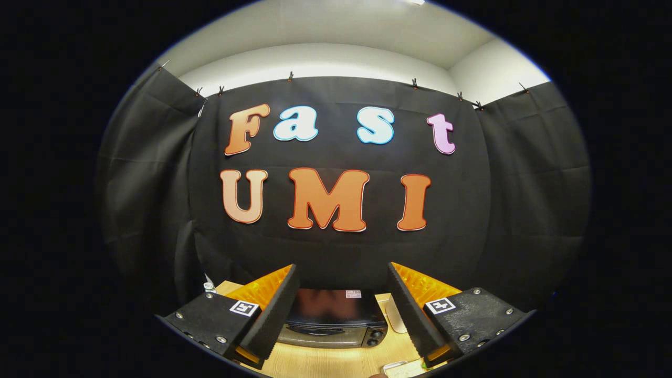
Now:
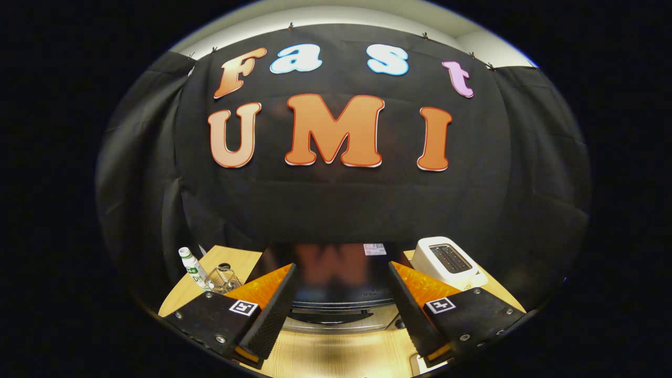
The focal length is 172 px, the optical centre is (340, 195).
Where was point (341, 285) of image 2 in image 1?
[326, 319]
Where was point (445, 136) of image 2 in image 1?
[424, 199]
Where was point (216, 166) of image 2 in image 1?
[228, 218]
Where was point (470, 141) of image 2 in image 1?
[448, 198]
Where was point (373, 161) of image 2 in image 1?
[358, 227]
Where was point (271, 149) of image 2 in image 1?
[276, 212]
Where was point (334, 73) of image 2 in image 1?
[327, 145]
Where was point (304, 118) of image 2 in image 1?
[303, 191]
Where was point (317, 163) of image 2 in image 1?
[313, 228]
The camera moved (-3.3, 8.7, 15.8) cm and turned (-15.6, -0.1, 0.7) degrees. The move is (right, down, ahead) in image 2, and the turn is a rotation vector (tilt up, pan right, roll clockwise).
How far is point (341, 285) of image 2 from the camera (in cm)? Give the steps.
In image 1: (326, 319)
Lens distortion: too large to triangulate
Estimated depth ≈ 24.2 cm
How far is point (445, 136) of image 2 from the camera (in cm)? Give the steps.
In image 1: (424, 199)
Lens distortion: too large to triangulate
Estimated depth ≈ 57.0 cm
